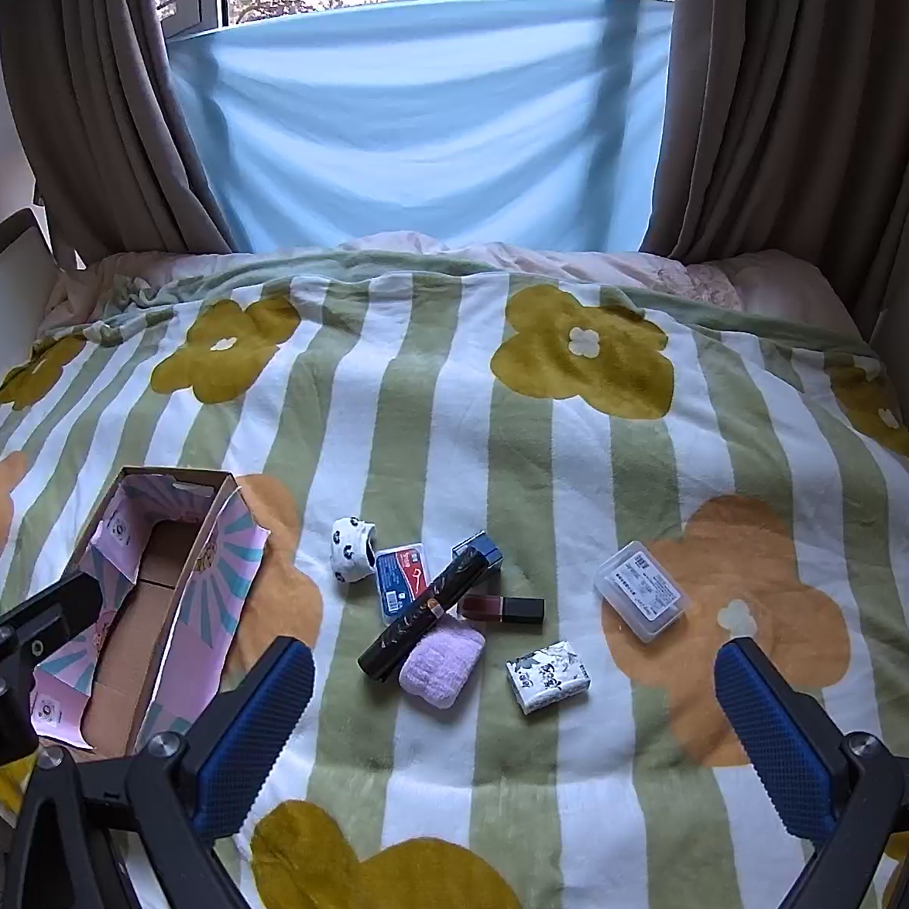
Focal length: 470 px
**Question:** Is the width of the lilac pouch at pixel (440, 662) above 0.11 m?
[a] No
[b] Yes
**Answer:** [a] No

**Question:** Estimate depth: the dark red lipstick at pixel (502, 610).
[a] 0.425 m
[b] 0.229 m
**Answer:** [a] 0.425 m

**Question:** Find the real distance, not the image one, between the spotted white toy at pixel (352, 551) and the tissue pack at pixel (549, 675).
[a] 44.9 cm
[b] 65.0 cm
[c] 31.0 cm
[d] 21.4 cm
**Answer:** [d] 21.4 cm

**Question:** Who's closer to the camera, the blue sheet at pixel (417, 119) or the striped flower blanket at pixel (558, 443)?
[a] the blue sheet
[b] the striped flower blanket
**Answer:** [b] the striped flower blanket

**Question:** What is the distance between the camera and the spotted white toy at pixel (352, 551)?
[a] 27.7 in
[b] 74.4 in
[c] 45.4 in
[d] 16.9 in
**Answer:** [d] 16.9 in

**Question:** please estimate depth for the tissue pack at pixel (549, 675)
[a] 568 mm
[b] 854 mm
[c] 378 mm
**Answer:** [c] 378 mm

